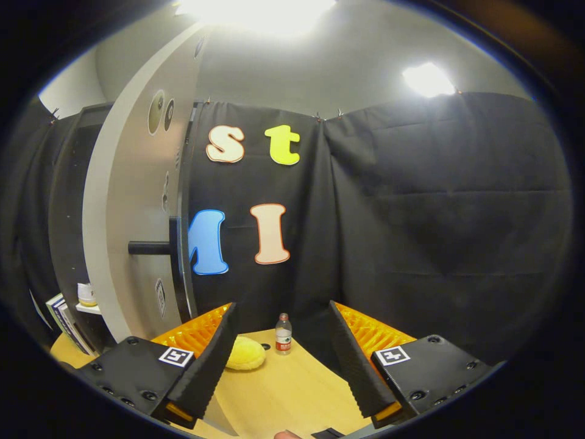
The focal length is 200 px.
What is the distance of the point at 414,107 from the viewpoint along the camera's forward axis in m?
0.70

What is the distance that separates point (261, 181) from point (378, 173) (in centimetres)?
58.1

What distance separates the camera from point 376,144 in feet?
2.90

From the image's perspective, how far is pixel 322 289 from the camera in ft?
3.21

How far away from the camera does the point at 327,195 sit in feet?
3.44

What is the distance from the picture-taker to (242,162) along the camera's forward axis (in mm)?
950

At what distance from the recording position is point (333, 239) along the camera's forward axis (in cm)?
100.9

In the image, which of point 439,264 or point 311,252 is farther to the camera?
point 311,252

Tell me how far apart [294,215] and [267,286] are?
0.44 m

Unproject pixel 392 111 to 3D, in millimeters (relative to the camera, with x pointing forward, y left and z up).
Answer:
(805, -525, 657)

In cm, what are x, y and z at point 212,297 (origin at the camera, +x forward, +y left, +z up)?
(83.1, 38.1, -42.3)

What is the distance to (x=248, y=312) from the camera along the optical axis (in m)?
0.88

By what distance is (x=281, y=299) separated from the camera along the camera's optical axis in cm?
96.0

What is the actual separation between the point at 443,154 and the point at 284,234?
882mm

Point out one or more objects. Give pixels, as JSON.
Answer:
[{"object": "wooden table", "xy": [286, 390]}, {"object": "small pale container", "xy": [87, 294]}]

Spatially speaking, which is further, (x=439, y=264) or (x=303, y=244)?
(x=303, y=244)

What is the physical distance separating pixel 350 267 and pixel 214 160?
900mm
